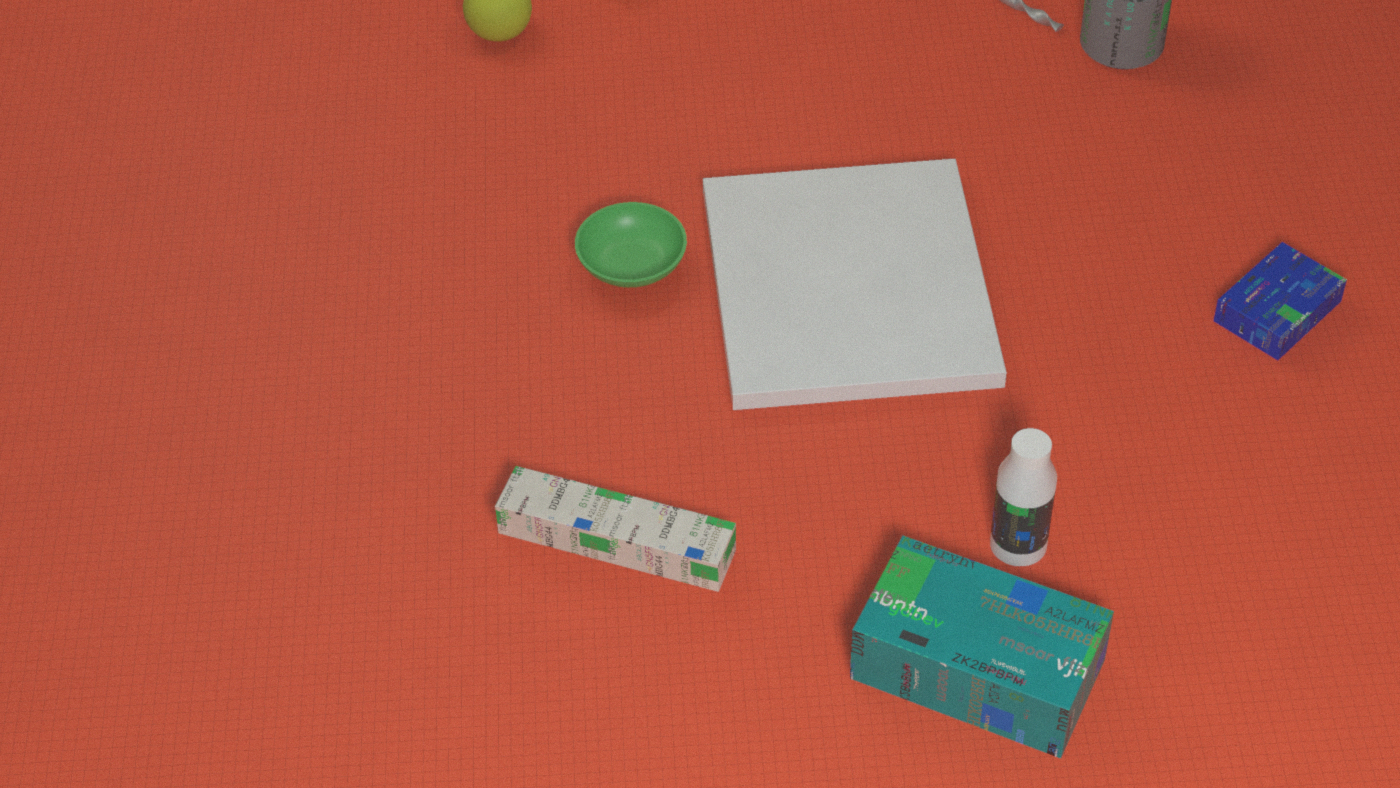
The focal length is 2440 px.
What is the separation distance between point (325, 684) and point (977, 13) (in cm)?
95.0

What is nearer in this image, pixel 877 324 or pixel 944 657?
pixel 944 657

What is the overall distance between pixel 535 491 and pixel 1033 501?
39.1 centimetres

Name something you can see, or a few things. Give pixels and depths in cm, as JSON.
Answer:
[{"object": "bowl", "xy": [630, 244], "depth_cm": 215.8}]

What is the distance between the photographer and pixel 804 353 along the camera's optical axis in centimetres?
204.7

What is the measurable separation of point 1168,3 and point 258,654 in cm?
102.7

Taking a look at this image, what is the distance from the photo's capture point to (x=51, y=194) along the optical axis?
2.218m

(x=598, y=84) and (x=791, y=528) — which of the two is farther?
(x=598, y=84)

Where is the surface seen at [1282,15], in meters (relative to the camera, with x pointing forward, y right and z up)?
(2.352, 0.560, 0.364)

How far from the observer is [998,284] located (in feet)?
6.969

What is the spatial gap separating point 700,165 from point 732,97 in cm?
9.6

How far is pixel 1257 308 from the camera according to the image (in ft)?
6.763

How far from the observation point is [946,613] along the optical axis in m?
1.815

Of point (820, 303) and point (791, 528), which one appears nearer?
point (791, 528)

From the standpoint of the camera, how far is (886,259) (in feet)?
6.948

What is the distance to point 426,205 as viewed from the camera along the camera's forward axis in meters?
2.200

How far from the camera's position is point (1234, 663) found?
6.100 feet

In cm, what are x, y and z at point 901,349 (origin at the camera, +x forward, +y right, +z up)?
(204.8, 16.9, 3.7)
